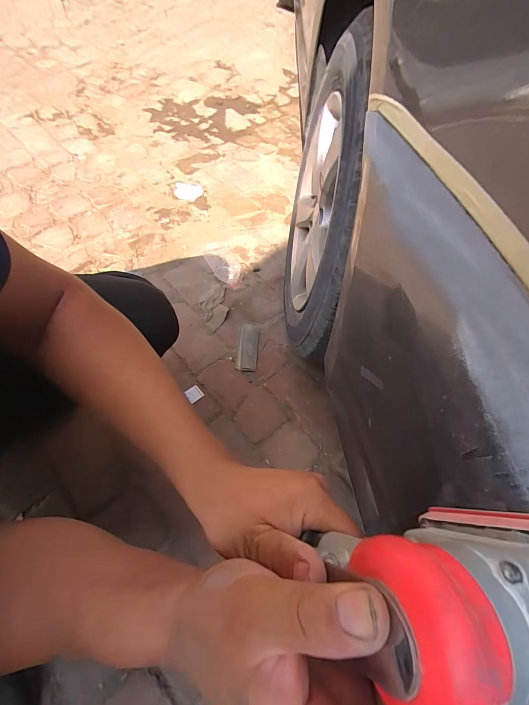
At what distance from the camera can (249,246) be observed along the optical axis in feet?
3.67

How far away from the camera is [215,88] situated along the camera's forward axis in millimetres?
1706

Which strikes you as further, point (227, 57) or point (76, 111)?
point (227, 57)

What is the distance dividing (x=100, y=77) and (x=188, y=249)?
1206mm

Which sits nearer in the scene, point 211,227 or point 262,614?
point 262,614

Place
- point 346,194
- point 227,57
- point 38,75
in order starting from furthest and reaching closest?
point 227,57
point 38,75
point 346,194

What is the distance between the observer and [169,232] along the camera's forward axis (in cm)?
112.8

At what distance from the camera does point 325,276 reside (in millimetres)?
517

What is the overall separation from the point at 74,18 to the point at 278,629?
9.422 feet

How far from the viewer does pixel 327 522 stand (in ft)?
0.70

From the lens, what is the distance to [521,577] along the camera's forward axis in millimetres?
128

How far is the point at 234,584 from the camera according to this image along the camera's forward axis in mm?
165

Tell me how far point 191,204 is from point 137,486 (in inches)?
38.20

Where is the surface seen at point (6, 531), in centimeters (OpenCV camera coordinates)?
(-23.1, 16.0, 28.5)

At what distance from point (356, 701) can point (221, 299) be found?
89.3 cm

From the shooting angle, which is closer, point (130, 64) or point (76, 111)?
point (76, 111)

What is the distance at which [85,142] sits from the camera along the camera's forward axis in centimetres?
130.4

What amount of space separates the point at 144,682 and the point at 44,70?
7.467 ft

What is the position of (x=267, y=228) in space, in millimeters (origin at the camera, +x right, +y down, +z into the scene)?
(8, -438, 1185)

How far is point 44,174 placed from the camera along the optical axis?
1172 millimetres

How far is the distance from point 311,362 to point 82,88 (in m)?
1.65

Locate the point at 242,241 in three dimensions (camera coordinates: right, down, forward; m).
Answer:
(-0.077, -0.376, 1.134)

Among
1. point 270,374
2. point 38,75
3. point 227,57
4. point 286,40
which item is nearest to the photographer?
point 270,374
